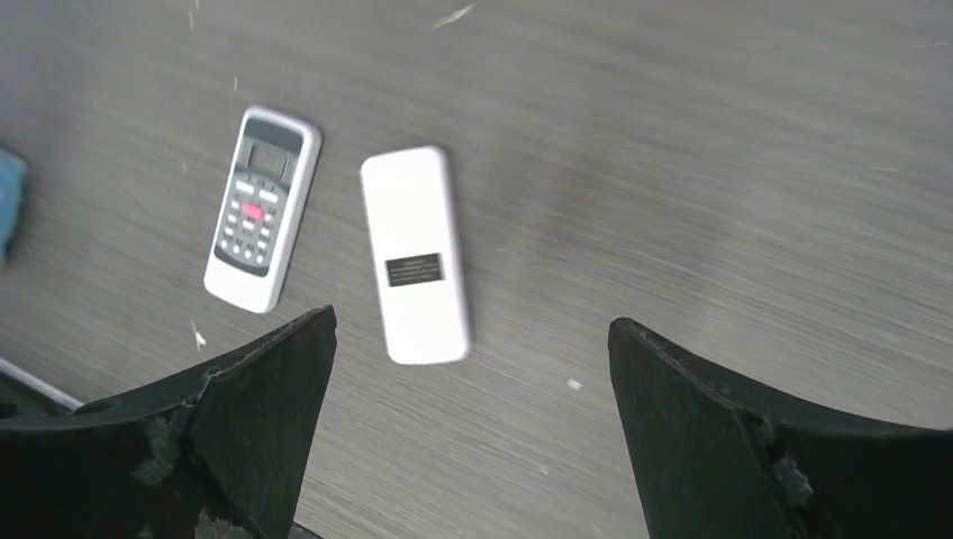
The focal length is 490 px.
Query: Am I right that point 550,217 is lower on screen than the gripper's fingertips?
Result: No.
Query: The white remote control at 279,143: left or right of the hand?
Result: To grasp the white remote control at 279,143, the jaws have to slide left.
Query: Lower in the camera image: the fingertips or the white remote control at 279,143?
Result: In the camera image, the fingertips appear lower than the white remote control at 279,143.
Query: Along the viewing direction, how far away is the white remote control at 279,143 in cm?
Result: The white remote control at 279,143 sits 31.3 cm from the camera.
